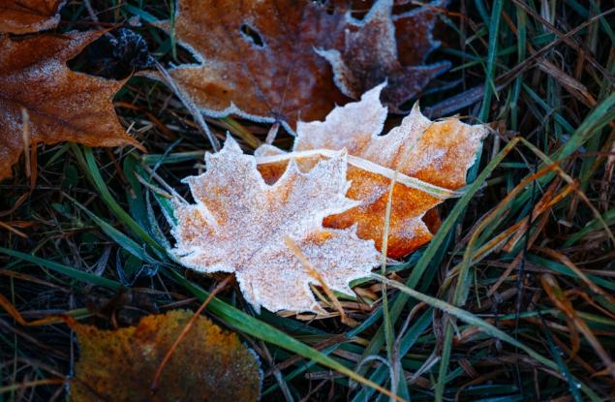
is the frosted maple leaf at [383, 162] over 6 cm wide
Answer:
Yep.
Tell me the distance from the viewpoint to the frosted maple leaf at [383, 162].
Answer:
Roughly 32.4 cm from the viewpoint.
